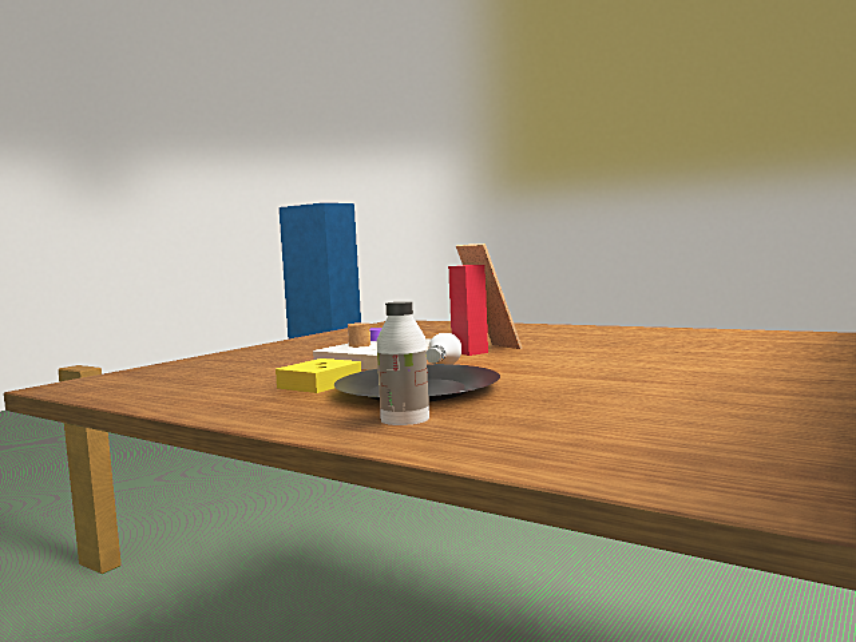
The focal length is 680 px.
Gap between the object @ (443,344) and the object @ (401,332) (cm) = 24.3
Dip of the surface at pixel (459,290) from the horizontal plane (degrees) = 90
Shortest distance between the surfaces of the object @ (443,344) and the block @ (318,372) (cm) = 10.1
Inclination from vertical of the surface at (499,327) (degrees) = 22
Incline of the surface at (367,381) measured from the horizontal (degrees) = 17
